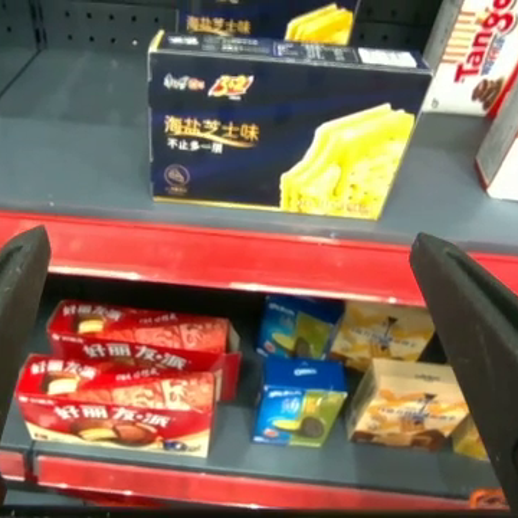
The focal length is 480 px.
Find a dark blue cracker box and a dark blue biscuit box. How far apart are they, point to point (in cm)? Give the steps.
Dark blue cracker box: at (304, 393), depth ≈ 47.4 cm
Dark blue biscuit box: at (284, 115), depth ≈ 24.7 cm
Offset in the image plane ≈ 21.8 cm
Depth offset = 47.4 − 24.7 = 22.7 cm
Straight-line distance = √(offset in the image plane² + depth offset²) = √(21.8² + 22.7²) = 31.5 cm
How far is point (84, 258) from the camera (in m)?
0.286
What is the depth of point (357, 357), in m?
0.573
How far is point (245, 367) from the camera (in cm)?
61.3
